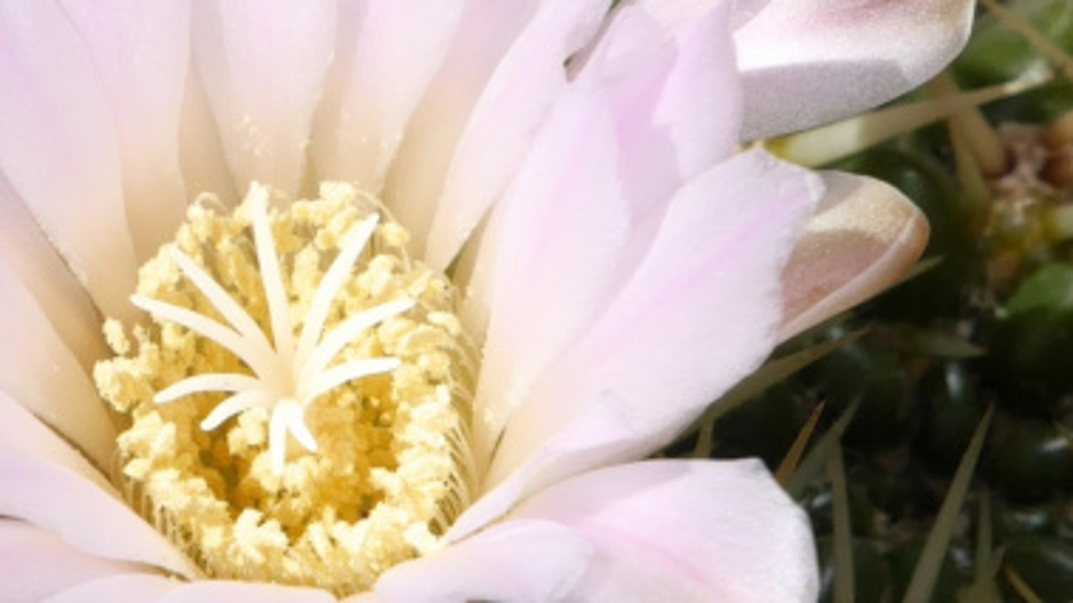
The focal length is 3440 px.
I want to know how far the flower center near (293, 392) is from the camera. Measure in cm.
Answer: 16.6
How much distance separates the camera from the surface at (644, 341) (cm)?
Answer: 14.1
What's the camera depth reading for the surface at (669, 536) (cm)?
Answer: 13.7
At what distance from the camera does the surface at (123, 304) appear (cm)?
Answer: 16.7
